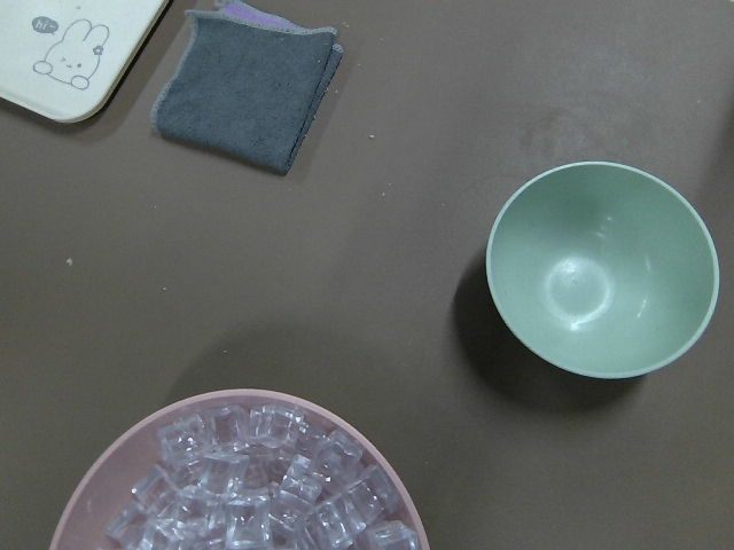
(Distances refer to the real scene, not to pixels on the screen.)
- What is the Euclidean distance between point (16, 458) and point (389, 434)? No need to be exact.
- approximately 0.27 m
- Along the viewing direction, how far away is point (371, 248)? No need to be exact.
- approximately 0.39 m
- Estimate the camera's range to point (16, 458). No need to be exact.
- approximately 0.38 m
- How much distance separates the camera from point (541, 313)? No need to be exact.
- approximately 0.36 m
